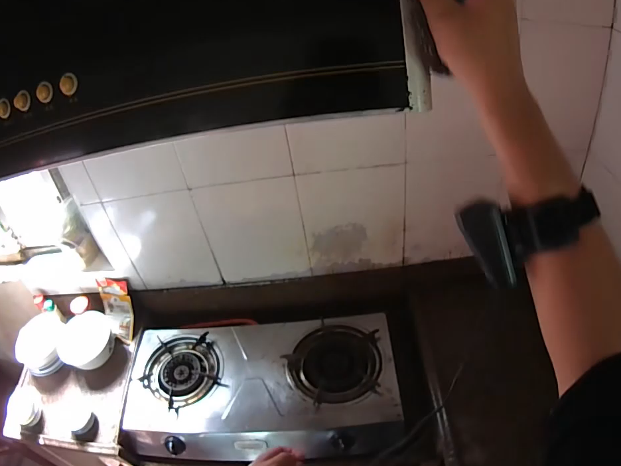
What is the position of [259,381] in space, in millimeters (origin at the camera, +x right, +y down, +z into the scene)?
(-131, 372, 975)

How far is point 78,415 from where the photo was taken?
36.31 inches

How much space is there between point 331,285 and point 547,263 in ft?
3.01

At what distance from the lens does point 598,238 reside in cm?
24.0

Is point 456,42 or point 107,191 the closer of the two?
point 456,42

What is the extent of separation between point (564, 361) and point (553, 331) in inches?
1.06

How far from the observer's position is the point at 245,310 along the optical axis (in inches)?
49.17

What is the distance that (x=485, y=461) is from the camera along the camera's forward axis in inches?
28.91

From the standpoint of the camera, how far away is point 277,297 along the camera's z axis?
3.906ft

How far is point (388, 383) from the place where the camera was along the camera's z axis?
926 millimetres

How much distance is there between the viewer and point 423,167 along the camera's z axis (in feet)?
2.92

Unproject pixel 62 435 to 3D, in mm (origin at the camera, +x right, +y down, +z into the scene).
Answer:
(-700, 561, 882)

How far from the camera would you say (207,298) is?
119.9 centimetres

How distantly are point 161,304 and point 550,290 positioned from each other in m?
1.15

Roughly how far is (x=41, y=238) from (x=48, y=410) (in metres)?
0.56

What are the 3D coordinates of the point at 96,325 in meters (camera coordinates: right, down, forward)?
(-0.648, 0.276, 1.089)

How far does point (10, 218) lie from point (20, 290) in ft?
0.93

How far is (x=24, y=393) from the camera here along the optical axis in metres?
1.01

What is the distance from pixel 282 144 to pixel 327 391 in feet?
1.90
